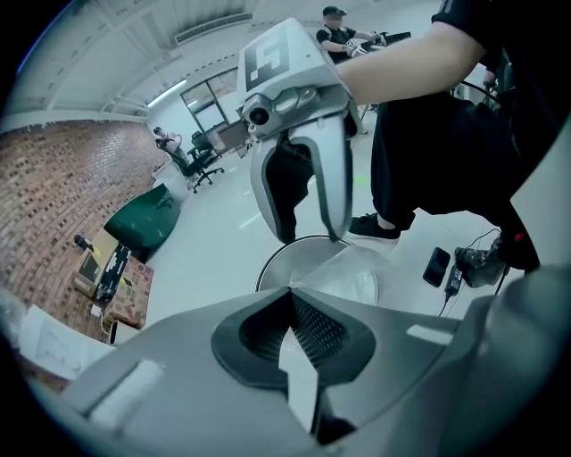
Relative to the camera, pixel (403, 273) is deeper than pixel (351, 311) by 35 cm.
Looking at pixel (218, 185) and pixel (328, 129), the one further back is pixel (218, 185).
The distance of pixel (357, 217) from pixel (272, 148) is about 60 cm.
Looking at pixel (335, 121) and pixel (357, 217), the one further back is pixel (357, 217).
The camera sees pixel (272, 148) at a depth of 12 cm.
